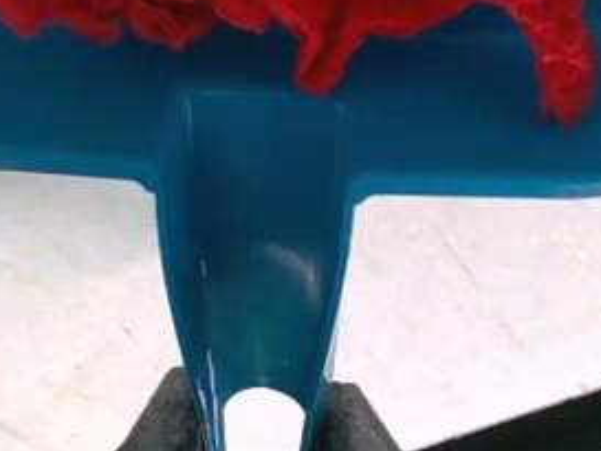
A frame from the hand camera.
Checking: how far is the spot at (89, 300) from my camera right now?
0.175 meters

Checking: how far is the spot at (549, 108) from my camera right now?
0.097 meters

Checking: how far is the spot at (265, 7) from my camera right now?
0.095 meters

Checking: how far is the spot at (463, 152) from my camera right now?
0.095 meters

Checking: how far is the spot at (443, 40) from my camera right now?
0.106 meters

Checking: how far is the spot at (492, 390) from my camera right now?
0.208 meters

